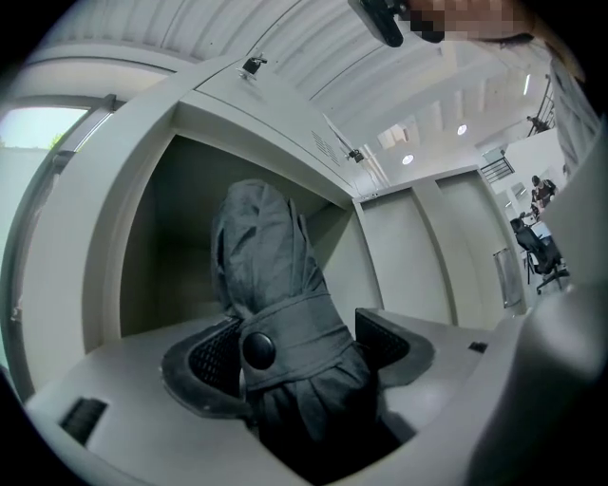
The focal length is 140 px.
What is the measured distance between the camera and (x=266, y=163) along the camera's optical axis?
130mm

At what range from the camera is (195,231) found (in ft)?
0.910

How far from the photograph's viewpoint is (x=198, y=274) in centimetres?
35.1

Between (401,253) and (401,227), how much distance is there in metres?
0.041

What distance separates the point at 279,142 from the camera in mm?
125

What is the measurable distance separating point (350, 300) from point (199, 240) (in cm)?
38.0

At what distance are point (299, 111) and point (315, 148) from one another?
126mm

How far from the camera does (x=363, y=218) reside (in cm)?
20.8

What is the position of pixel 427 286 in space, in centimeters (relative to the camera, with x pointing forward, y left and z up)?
(16.1, -17.3, -6.1)

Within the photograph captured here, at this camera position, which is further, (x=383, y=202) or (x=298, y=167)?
(x=383, y=202)

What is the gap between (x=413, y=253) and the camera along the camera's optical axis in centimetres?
18.0

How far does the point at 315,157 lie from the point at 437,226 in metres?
0.200

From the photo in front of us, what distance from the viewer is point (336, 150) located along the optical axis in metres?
0.289

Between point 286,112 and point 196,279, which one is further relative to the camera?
point 196,279

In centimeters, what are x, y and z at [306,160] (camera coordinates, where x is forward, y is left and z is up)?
(15.0, -0.2, 9.4)

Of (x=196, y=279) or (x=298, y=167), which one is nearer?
(x=298, y=167)

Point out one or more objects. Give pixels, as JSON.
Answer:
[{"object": "umbrella", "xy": [266, 266]}]

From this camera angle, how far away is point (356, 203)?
21.7 centimetres
